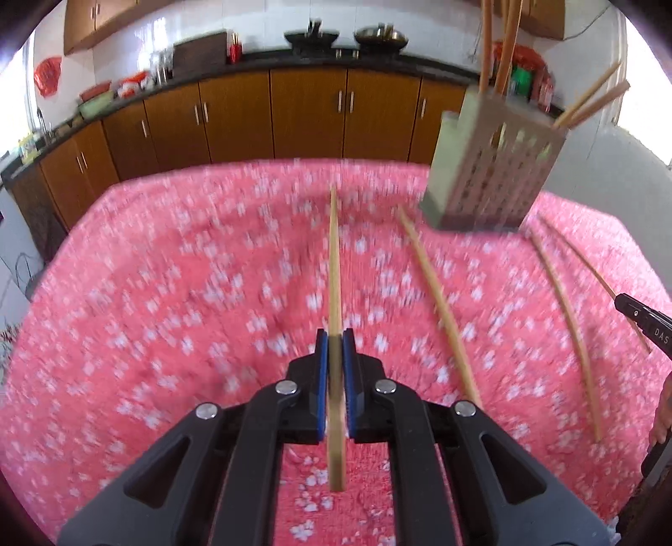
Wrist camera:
### Compute the depth of the spot at (x=405, y=421) in camera coordinates.
A) 1.4 cm
B) 3.7 cm
C) 2.3 cm
D) 5.9 cm
D)

### Is the spot at (x=206, y=156) less than 200 cm out from the lens?
A) No
B) Yes
B)

### distance the spot at (x=171, y=83) and the spot at (x=455, y=91)
A) 152.5 cm
B) 604.6 cm
C) 303.6 cm
A)

### dist the spot at (x=405, y=421) to the spot at (x=241, y=329)?
A) 41.9 cm
B) 7.5 cm
C) 23.6 cm
D) 13.3 cm
D)

### Give me the direct distance from the spot at (x=206, y=156) to the spot at (x=279, y=146).
A) 28.6 cm
B) 69.4 cm
C) 18.3 cm
D) 44.5 cm
D)

### Less than 21 cm between the lens and the spot at (x=241, y=329)?
A) Yes
B) No
A)

